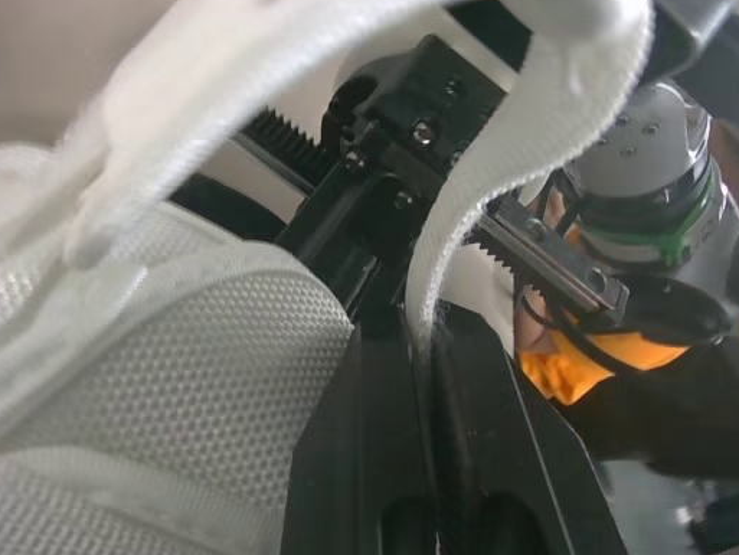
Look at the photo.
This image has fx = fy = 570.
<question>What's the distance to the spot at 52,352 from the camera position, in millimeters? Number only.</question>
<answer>67</answer>
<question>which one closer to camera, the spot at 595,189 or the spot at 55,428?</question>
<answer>spot at 55,428</answer>
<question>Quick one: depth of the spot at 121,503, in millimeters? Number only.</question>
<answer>68</answer>
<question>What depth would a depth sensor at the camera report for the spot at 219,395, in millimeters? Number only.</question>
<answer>78</answer>
